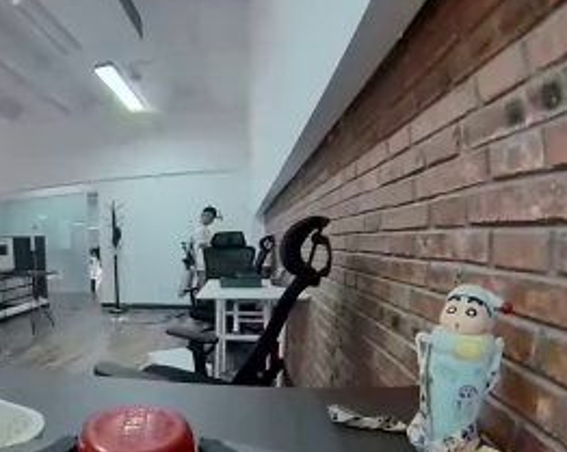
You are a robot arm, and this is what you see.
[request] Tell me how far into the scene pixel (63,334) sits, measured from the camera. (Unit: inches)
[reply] 120.7 in
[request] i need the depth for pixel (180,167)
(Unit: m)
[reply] 4.842 m
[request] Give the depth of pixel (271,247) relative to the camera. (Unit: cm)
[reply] 356.6 cm
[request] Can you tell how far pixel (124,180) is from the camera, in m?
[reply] 4.728 m
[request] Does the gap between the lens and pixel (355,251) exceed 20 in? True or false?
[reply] True
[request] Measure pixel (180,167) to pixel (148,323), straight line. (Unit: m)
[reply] 2.402 m
